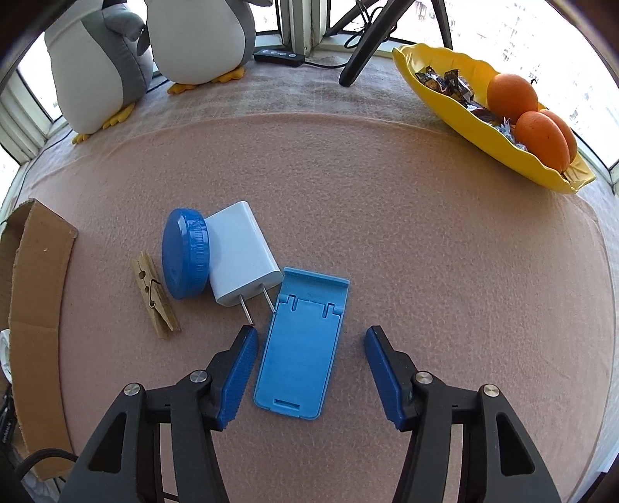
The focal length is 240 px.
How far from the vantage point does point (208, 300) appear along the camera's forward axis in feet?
0.42

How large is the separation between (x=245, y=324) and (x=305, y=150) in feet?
0.41

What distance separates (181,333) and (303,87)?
24.2cm

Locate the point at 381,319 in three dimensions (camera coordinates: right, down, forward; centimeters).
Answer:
(3.9, 2.7, 12.5)

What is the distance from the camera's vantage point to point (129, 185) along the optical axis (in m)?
0.16

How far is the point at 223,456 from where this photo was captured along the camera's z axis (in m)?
0.10

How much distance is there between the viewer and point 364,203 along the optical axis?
0.15m

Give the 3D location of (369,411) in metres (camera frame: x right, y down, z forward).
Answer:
(0.032, 0.077, 0.110)

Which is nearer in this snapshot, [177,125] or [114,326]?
[114,326]

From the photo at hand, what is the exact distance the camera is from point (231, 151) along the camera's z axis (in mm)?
163

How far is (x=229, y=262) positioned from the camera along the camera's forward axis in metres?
0.11

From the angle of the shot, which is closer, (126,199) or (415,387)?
(415,387)

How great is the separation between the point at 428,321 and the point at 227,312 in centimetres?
11.5

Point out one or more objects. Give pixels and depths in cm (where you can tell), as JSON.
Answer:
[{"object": "white charger", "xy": [242, 252], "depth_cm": 11.4}, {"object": "tripod leg", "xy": [364, 47]}, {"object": "blue round jar", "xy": [186, 254], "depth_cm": 10.0}, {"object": "light blue phone stand", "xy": [300, 348], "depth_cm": 11.7}, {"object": "yellow dish", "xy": [476, 116]}, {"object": "wooden clothespin", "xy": [155, 298], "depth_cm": 11.8}]

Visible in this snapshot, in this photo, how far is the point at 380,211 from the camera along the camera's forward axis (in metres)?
0.14

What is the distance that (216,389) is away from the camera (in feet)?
0.23

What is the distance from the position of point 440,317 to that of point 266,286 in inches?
3.98

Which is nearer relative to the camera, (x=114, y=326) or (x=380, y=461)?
(x=380, y=461)
